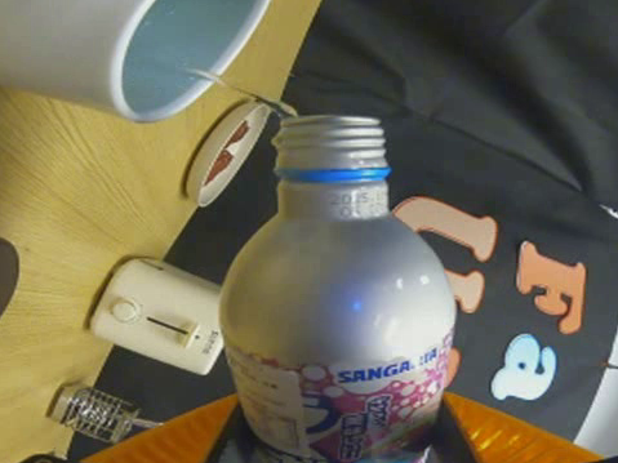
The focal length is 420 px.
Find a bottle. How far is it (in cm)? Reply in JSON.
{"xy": [339, 314], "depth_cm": 9.3}
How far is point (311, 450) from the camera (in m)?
0.108
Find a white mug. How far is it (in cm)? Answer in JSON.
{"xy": [93, 53], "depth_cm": 7.8}
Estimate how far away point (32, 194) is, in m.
0.212
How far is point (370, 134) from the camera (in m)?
0.100
